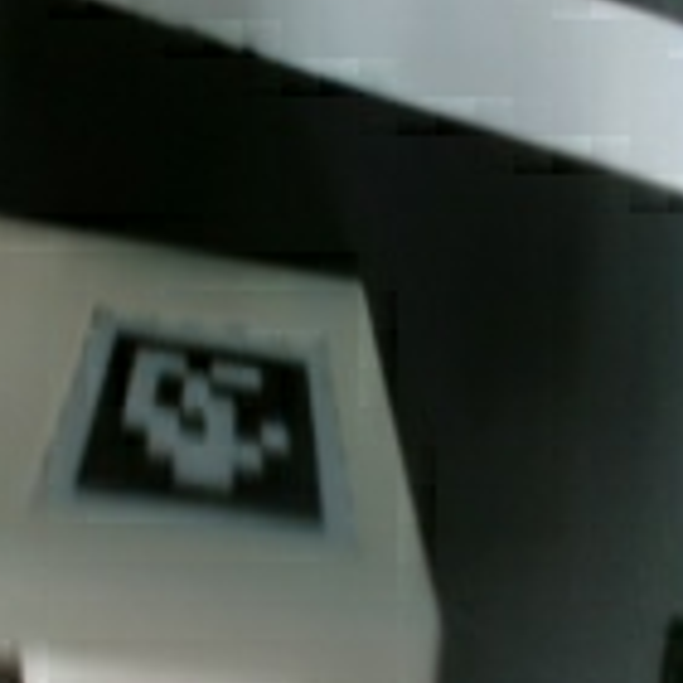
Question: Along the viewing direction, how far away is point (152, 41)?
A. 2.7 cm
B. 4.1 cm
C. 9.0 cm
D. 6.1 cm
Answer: C

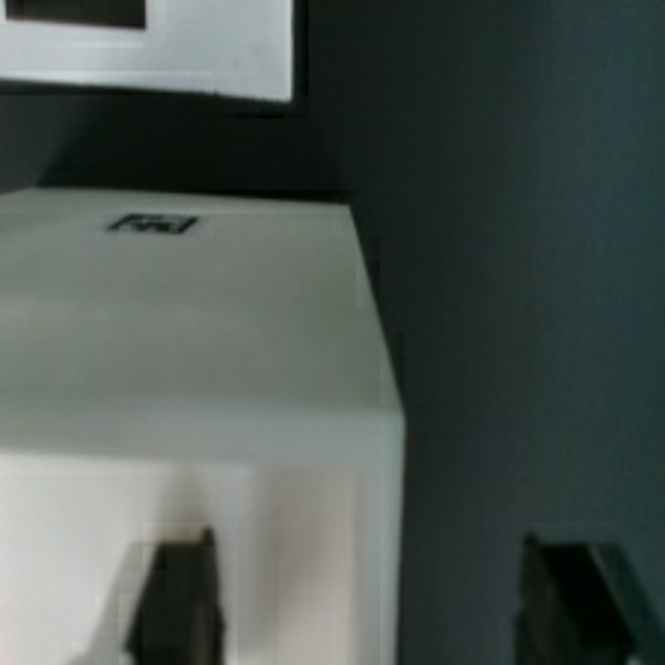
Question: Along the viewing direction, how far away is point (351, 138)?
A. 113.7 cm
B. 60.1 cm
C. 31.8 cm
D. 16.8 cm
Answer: D

